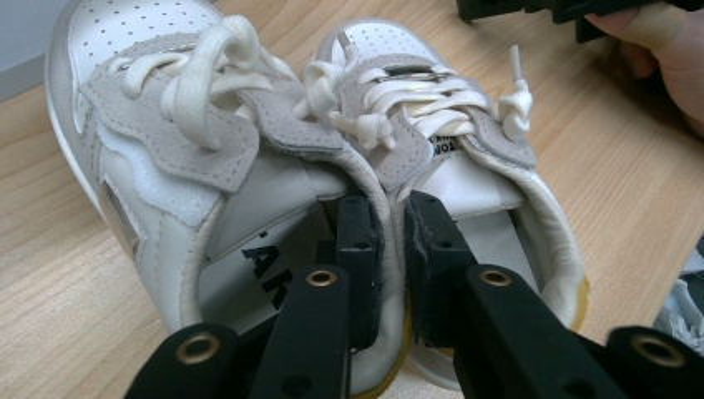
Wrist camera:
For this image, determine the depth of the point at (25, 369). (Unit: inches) 4.9 in.
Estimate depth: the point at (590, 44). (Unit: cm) 23.8 cm.
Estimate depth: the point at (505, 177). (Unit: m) 0.117 m.
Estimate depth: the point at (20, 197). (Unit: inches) 5.7 in.
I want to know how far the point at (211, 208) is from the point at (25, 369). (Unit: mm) 108 mm.
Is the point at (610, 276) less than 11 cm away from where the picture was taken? No.
